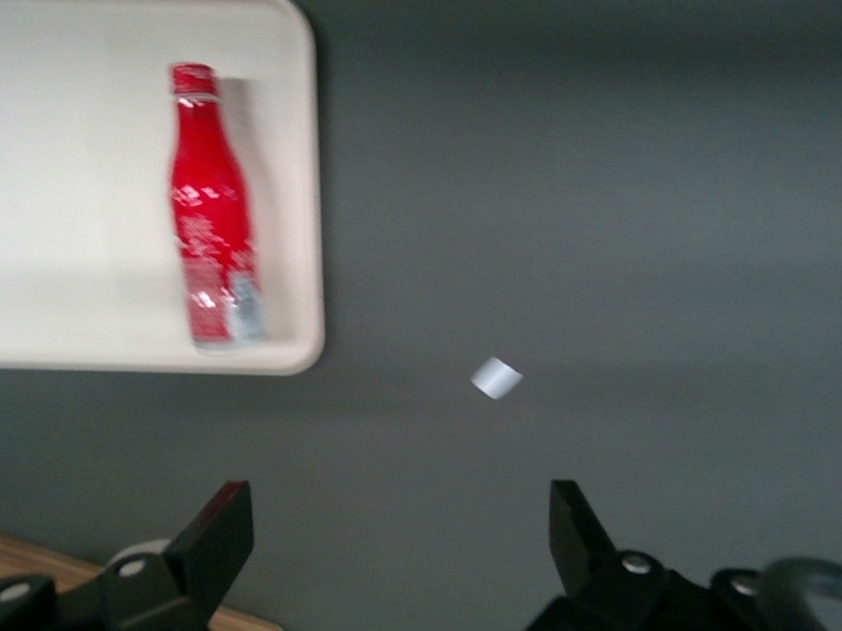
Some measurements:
The width of the small pale scrap located at column 496, row 376 is 3 centimeters.
The distance between the lens and the tray located at column 79, row 317 is 39 centimeters.
